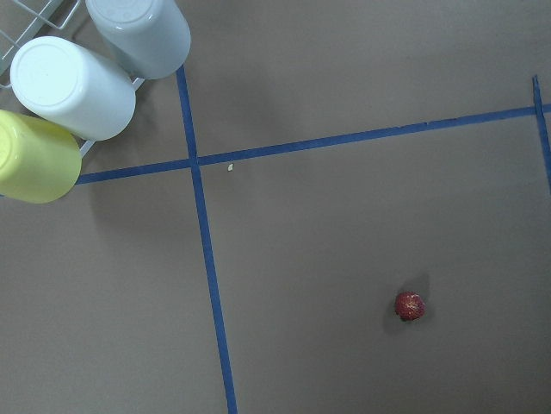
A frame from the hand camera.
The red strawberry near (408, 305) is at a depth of 41.5 cm.
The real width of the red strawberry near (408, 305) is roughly 3.0 cm.
